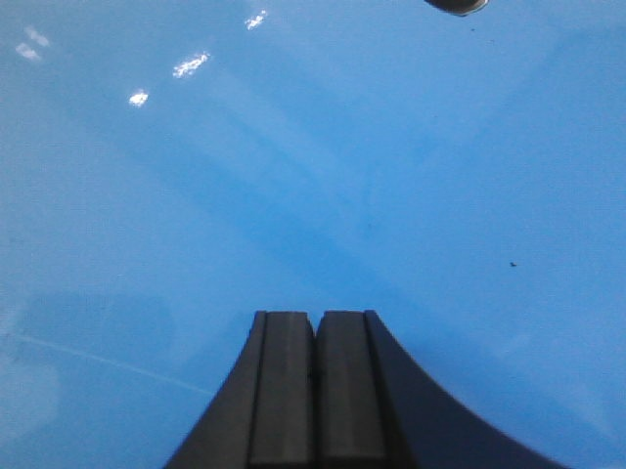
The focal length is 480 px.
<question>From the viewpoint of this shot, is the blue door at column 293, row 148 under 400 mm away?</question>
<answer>yes</answer>
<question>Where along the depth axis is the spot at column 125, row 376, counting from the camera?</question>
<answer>Estimated at 165 mm.</answer>
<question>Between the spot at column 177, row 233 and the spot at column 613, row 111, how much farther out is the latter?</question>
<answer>It's 35 mm farther away.</answer>
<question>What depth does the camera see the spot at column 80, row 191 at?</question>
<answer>I'd estimate 191 mm.</answer>
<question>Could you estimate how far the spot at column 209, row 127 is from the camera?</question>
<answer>Its depth is about 207 mm.</answer>
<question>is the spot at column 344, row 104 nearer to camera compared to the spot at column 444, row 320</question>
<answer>no</answer>
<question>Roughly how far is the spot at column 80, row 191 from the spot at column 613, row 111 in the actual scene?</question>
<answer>Roughly 234 mm.</answer>
